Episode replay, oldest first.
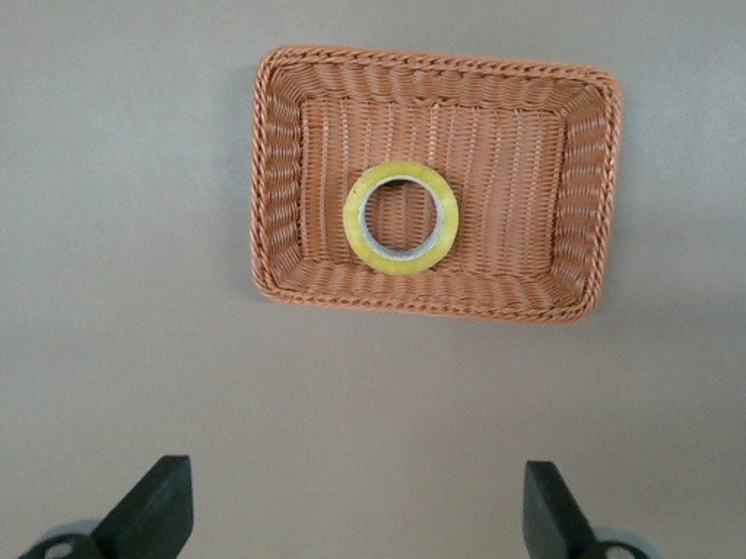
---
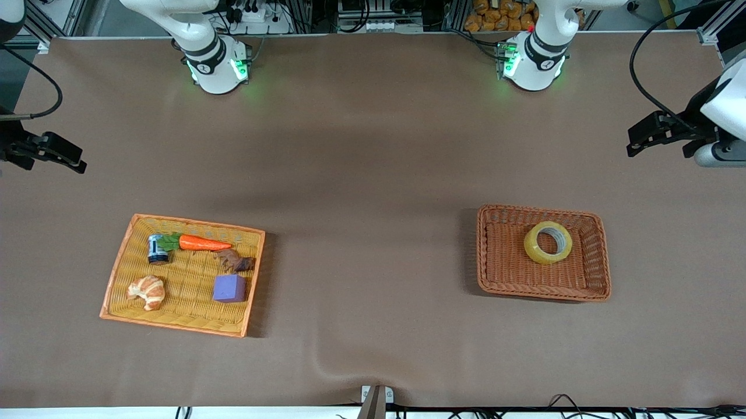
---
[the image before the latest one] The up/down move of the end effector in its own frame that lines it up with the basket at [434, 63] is 22.9 cm up.
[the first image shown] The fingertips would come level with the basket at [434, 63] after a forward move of 38.3 cm.
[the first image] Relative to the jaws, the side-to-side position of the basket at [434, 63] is 4.7 cm right.
